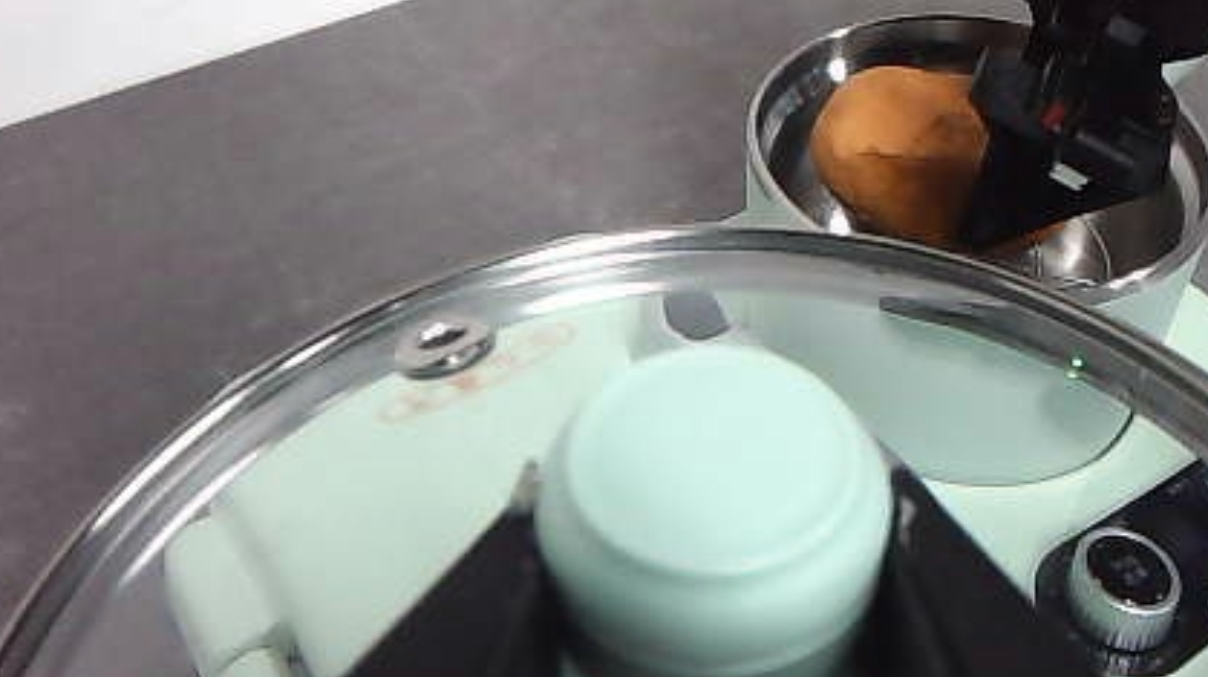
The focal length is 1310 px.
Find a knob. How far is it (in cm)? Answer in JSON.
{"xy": [1120, 580], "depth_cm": 39.5}
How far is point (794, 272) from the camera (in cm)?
20.4
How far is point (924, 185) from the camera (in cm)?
45.7
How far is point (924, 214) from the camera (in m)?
0.459
